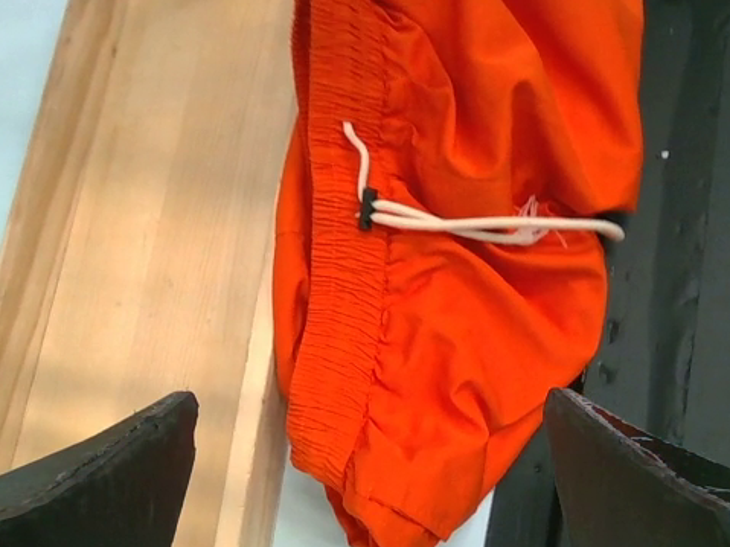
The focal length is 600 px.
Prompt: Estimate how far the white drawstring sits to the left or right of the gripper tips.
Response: right: 11 millimeters

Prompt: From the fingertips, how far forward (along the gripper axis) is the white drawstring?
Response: 198 millimeters

